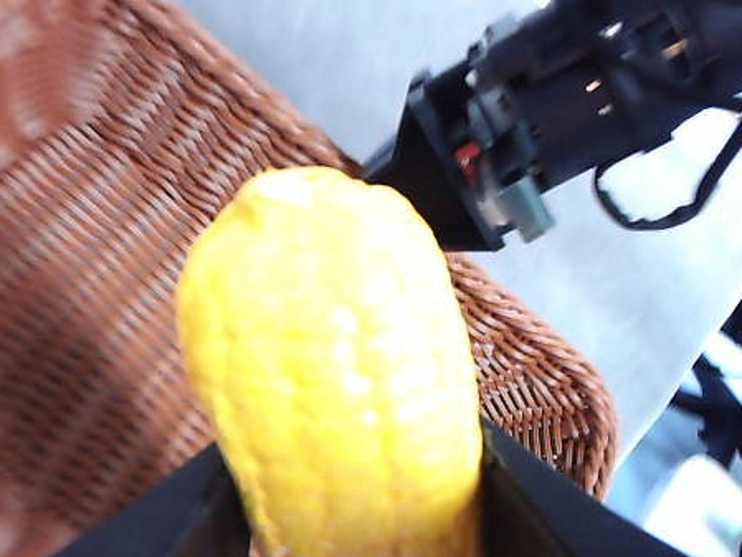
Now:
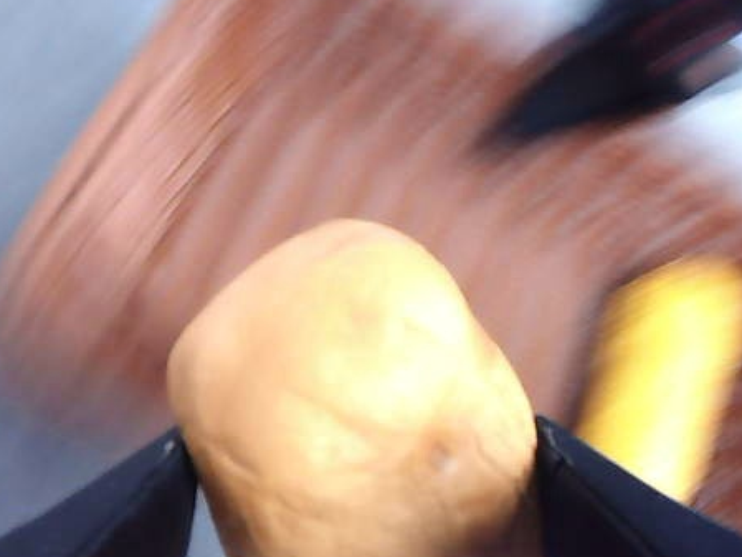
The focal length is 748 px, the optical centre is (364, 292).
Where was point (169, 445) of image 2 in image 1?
on the gripper
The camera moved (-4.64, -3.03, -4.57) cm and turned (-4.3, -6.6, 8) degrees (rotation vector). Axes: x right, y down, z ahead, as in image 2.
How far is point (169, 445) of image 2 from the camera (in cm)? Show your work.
In image 1: it moves with the camera, so can't triangulate
Depth ≈ 12.0 cm
